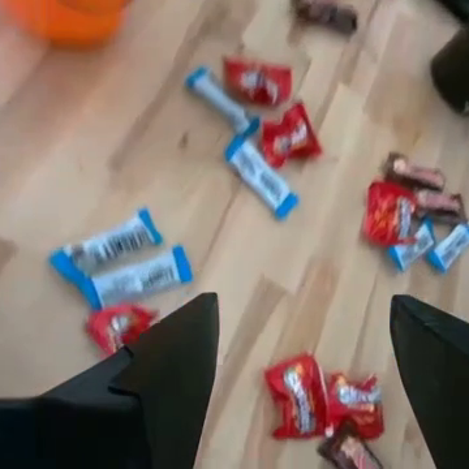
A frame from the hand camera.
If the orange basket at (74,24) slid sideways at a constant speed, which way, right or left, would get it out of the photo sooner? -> left
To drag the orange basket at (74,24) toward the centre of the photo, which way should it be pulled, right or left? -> right
